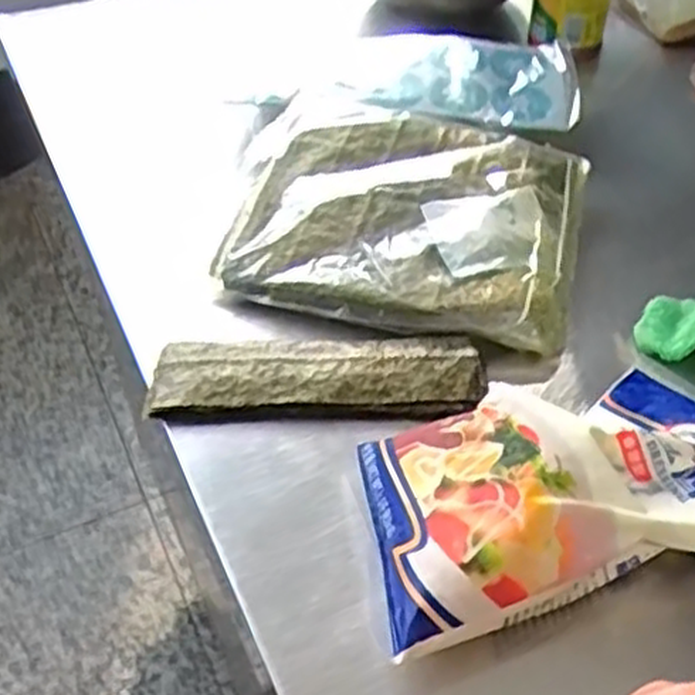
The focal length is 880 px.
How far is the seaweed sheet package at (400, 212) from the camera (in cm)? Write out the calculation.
Edges: (244, 198), (577, 249)
Real span ~ 23.2 cm
Span in the image = sqrt((577 - 244)**2 + (249 - 198)**2) = 337 px
Distance = focal length * real span / span in the image = 880 * 23.2 / 337 = 60.6 cm
